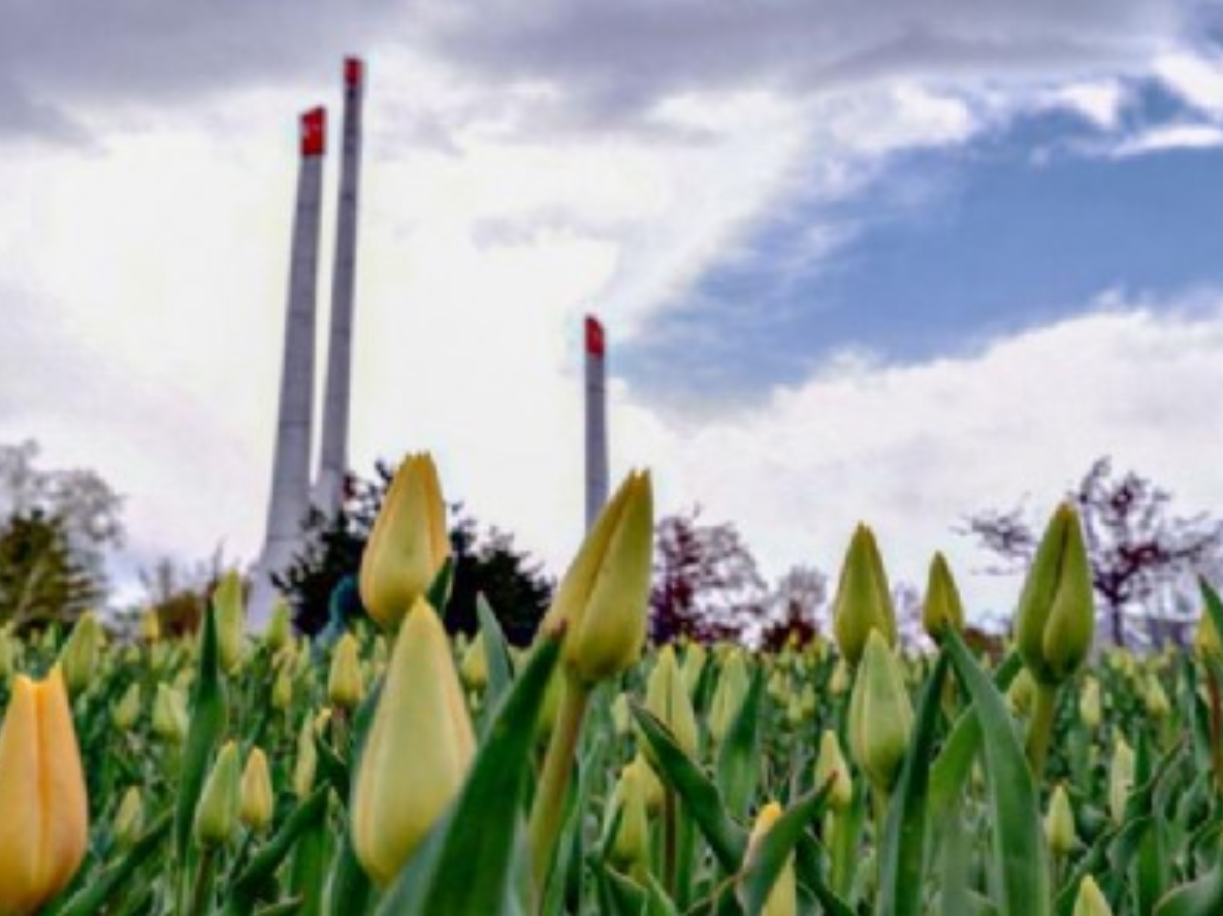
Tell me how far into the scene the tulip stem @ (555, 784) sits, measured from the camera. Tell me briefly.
52.6 cm from the camera.
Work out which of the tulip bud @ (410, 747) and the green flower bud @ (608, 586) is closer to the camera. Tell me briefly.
The tulip bud sits closer.
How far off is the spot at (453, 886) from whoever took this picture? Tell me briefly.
That's 40.9 cm.
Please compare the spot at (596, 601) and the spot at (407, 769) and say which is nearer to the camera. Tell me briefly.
The spot at (407, 769) is closer to the camera.
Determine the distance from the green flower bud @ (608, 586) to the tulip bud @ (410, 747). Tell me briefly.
About 10.6 cm, straight-line.
